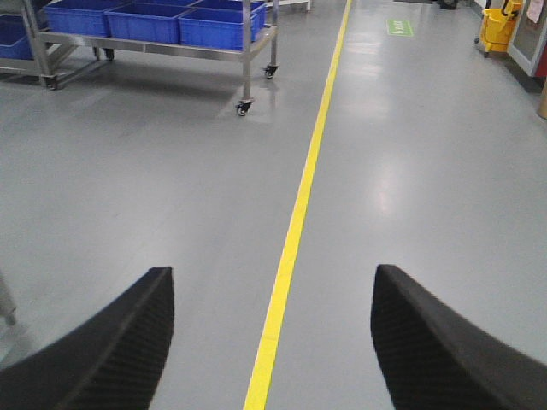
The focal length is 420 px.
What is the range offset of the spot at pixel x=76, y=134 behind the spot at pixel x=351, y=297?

Roughly 96 cm

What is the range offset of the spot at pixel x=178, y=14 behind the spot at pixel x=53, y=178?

Roughly 82 cm

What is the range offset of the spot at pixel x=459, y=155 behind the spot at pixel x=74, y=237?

Roughly 65 cm

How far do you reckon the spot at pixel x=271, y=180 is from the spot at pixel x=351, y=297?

Roughly 79 cm

